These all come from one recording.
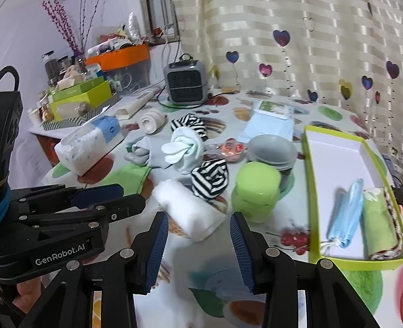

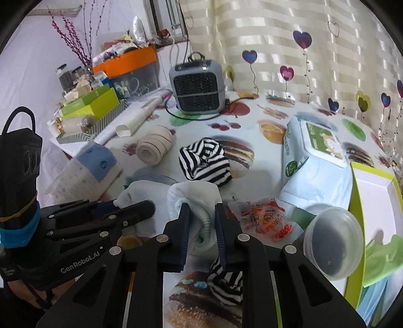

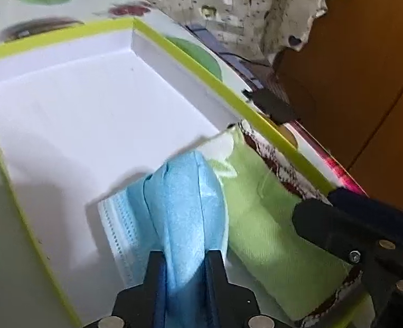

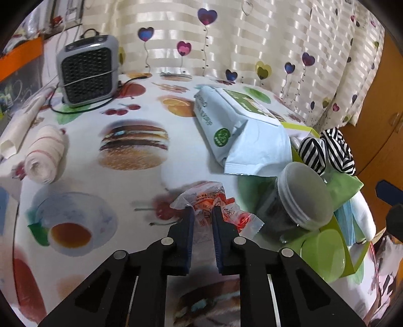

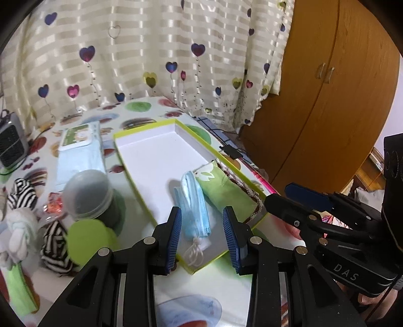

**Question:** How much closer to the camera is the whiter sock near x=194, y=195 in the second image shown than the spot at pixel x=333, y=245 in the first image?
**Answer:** 5.3 cm

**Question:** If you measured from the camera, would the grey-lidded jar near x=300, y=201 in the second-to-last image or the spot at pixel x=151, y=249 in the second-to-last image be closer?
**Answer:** the spot at pixel x=151, y=249 in the second-to-last image

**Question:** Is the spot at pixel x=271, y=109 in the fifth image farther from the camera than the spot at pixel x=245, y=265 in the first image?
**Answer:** yes

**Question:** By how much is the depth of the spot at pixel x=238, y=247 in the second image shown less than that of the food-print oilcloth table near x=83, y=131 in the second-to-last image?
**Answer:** 10.5 cm

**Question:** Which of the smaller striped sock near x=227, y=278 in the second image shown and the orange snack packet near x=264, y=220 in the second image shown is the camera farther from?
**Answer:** the orange snack packet

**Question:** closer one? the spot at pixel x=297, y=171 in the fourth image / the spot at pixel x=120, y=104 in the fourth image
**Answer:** the spot at pixel x=297, y=171 in the fourth image

